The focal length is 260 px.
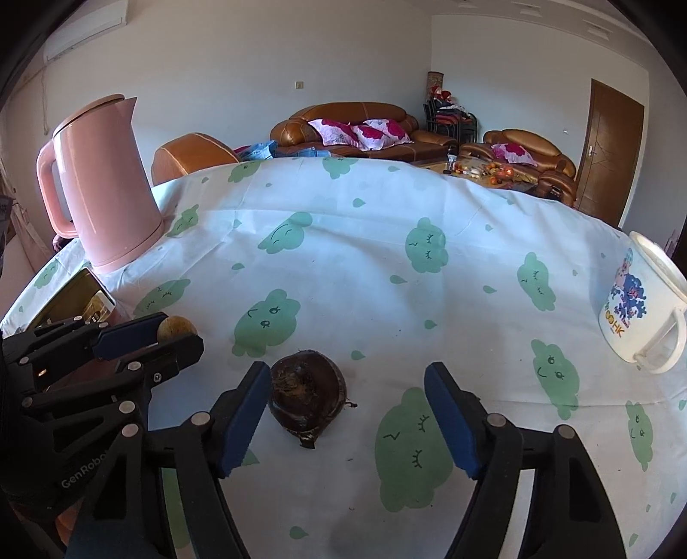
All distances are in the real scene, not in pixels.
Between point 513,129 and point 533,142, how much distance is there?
0.379 m

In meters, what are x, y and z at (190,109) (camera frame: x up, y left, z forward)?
(1.601, 1.339, 1.538)

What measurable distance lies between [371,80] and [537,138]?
7.388 ft

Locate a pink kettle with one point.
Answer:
(105, 185)

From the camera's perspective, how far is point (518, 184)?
151.6 cm

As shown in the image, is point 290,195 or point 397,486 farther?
point 290,195

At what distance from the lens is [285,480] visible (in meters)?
0.106

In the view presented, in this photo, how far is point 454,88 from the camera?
288.2 cm

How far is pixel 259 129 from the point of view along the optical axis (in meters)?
2.087

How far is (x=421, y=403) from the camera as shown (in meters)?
0.138

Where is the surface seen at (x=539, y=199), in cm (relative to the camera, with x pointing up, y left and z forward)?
(11.4, -22.7, 23.5)

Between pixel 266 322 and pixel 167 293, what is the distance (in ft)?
0.378

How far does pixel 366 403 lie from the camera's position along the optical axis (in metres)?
0.139

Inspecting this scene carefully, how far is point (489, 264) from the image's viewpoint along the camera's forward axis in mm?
231

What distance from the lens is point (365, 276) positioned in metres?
0.216

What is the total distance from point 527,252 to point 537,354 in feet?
0.392

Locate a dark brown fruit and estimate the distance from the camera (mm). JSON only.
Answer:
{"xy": [305, 394], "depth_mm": 119}

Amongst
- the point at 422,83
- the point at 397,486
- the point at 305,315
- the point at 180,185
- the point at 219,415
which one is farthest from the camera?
the point at 422,83

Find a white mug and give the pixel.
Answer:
(640, 301)

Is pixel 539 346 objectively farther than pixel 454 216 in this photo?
No
